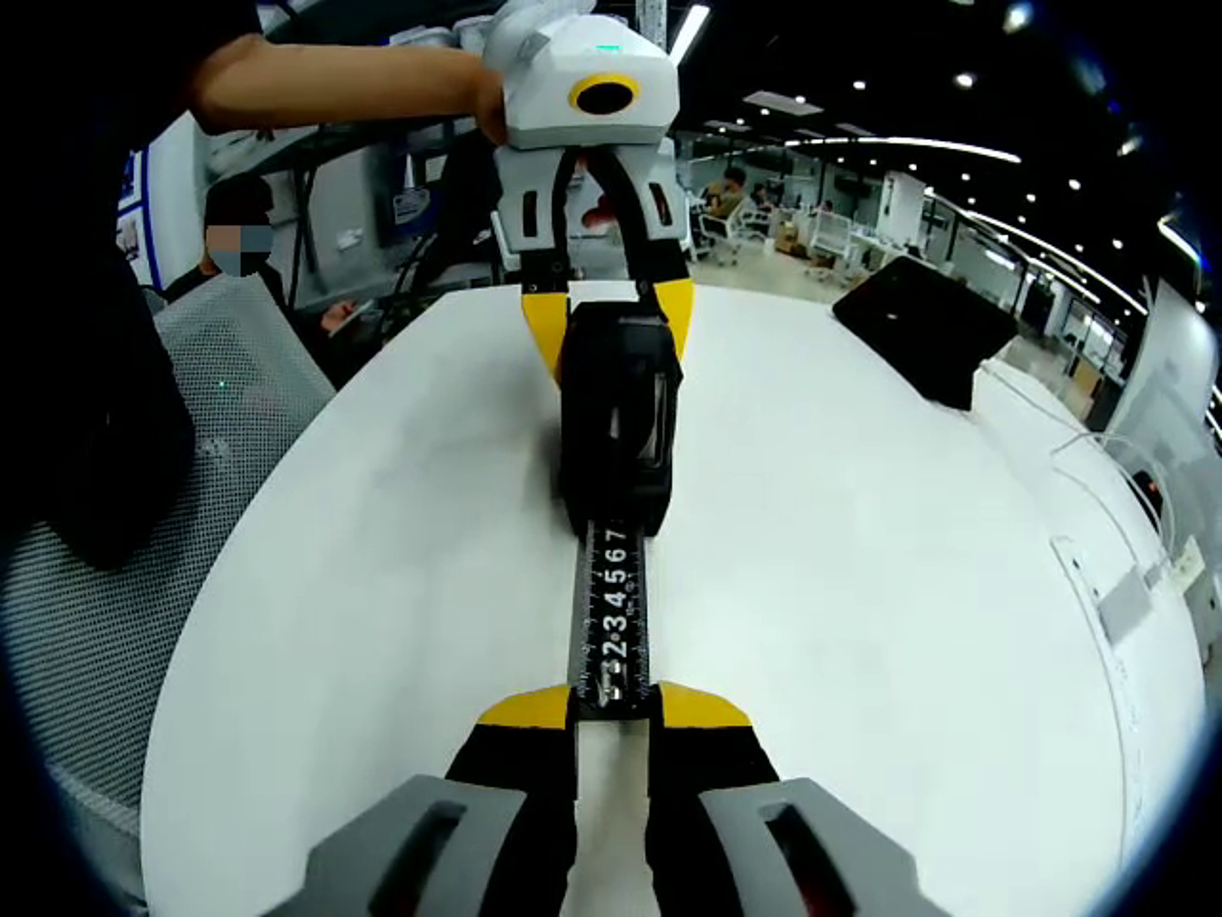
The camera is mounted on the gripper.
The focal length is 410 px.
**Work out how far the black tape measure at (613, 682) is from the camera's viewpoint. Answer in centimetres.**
11.8

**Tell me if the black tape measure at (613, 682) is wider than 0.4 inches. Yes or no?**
Yes.

